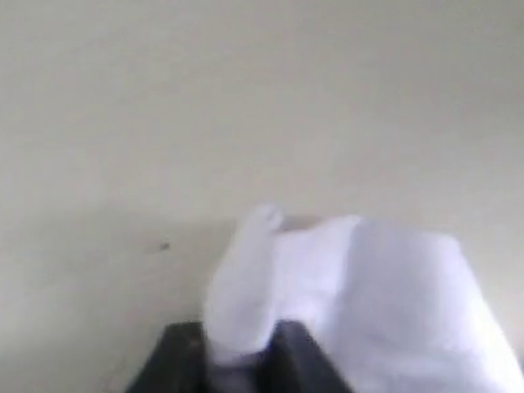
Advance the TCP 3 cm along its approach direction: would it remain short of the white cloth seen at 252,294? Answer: No
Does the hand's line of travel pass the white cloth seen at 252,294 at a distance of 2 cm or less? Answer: Yes
